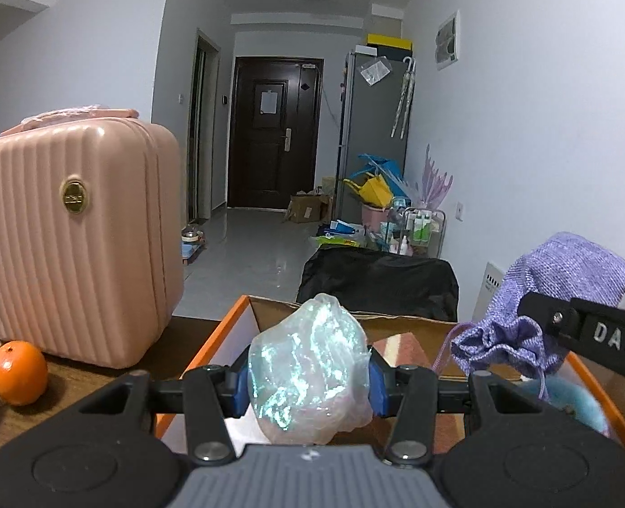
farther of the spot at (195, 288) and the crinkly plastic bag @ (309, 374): The spot at (195, 288)
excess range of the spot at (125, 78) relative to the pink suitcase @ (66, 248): 180.1 centimetres
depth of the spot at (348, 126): 262.3 centimetres
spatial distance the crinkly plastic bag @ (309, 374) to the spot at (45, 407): 27.6 centimetres
